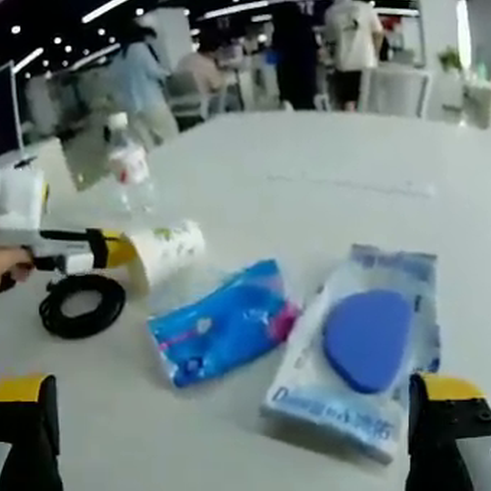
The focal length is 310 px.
Would you say the cup at <166, 251> or the blue tissue pack at <218, 319> is farther from the camera?
Answer: the cup
Hey, how wide's the blue tissue pack at <218, 319>?
Answer: 2.7 inches
depth from camera for the blue lid at <357, 344>
Answer: 8.7 inches
The cup at <166, 251> and the blue tissue pack at <218, 319>: distance?
Answer: 3.8 inches
